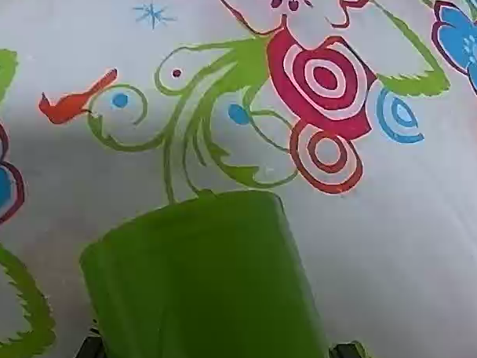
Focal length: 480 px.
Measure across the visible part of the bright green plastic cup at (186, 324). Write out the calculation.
Actual size ≈ 4.6 cm
Edge pixels: (106, 349), (309, 287)
Apparent size = √((309 − 106)² + (349 − 287)²) = 212 px
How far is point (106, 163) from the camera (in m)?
0.148
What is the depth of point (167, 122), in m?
0.160
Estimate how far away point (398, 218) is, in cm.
17.4
